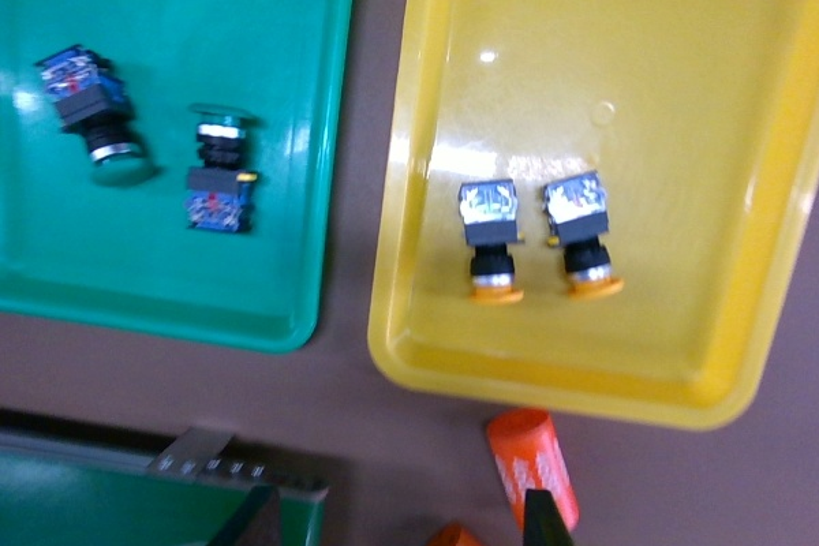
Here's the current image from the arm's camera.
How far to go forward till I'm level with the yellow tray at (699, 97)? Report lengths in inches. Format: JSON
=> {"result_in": 7.7}
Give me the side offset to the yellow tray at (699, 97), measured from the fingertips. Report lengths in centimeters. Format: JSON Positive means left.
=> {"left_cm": -18.1}
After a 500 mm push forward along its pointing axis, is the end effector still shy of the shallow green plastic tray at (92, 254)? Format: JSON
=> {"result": false}
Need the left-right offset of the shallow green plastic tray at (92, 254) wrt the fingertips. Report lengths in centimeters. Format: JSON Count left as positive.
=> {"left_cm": 23.5}
